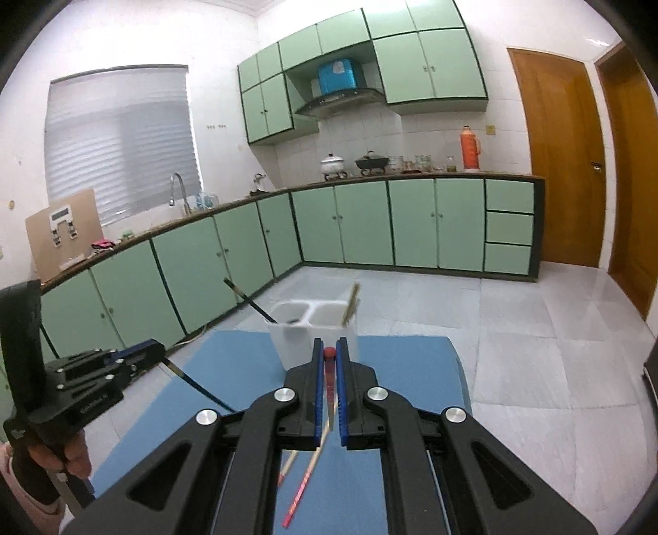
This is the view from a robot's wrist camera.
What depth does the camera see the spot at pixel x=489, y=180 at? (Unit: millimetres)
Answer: It's roughly 1367mm from the lens.
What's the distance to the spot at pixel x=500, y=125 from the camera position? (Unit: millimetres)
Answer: Its depth is about 1489mm.
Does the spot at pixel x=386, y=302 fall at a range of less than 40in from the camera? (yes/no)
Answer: no
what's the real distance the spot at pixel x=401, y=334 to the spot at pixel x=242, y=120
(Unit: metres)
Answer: ~2.592m
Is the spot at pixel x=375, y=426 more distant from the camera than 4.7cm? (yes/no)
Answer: yes
